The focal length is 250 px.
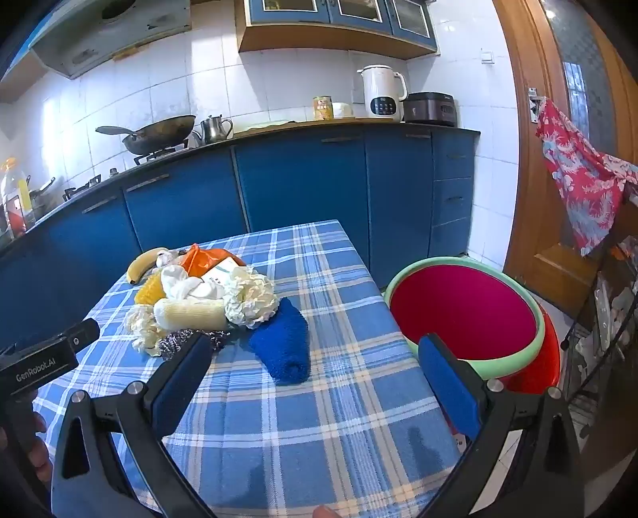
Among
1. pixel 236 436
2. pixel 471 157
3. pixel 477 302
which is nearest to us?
pixel 236 436

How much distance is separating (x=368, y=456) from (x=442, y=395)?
104mm

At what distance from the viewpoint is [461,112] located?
1.020 metres

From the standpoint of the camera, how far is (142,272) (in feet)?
1.469

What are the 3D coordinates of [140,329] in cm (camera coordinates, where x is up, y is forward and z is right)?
(-7.7, 22.4, -20.7)

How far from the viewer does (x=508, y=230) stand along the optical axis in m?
1.037

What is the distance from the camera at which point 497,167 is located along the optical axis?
975 mm

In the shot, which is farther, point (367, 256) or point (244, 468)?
point (367, 256)

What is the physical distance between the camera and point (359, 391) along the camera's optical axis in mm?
188

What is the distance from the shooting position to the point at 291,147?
2.369 ft

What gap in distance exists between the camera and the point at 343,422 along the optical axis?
0.538 feet

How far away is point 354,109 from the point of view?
1.219m

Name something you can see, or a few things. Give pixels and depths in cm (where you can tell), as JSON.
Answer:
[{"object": "blue cloth", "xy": [285, 343], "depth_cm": 21.4}, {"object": "green-rimmed magenta basin", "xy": [467, 311], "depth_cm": 38.4}, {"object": "door", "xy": [534, 193]}]

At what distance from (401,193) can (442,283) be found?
682 millimetres

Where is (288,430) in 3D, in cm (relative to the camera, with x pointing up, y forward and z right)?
(-13.3, 16.2, -2.3)

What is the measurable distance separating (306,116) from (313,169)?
60.3 cm

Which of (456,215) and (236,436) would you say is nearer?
(236,436)

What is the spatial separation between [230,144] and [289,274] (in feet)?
1.683
